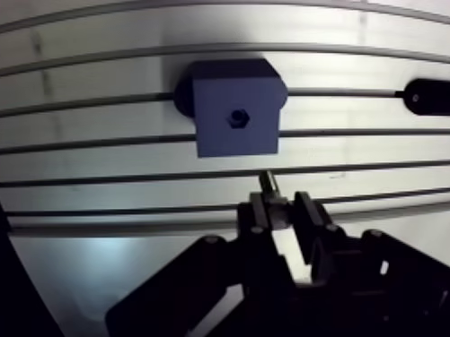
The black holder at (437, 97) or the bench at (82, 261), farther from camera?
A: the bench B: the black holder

A

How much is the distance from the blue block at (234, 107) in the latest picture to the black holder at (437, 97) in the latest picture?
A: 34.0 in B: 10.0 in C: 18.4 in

B

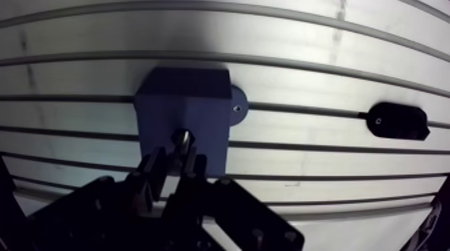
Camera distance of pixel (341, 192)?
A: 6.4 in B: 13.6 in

B

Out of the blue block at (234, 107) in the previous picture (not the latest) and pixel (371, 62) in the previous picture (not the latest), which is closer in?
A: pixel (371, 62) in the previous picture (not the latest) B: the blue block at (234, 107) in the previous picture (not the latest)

B

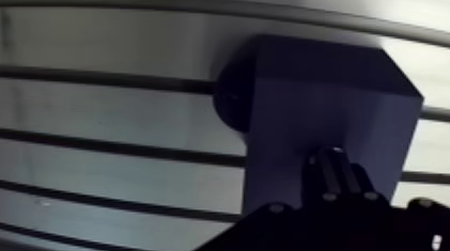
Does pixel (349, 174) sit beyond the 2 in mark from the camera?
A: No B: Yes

B

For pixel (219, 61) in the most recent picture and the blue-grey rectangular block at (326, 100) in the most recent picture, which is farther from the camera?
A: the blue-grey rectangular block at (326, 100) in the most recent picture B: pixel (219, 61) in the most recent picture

B

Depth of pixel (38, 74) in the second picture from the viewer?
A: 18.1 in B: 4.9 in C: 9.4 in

C

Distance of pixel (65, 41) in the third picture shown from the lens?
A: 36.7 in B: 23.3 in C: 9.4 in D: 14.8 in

C

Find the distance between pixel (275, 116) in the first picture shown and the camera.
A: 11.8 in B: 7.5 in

A

